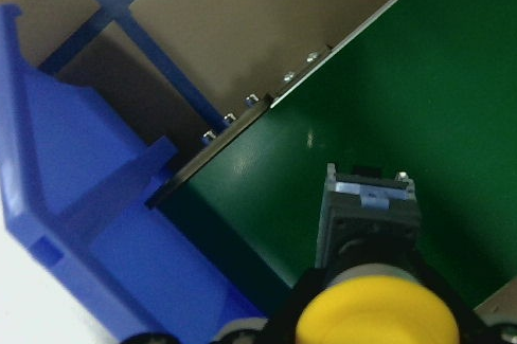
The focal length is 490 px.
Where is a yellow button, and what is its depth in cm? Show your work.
Location: (380, 322)
Edge pixels: (298, 322), (456, 322)
Size in the image = 456 − 298 = 158 px
Actual size ≈ 3.8 cm
Distance from the camera = focal length × actual size / size in the image = 490 × 3.8 / 158 = 11.8 cm
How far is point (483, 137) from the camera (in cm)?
24.2
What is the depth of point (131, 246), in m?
0.203
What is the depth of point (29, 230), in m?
0.170
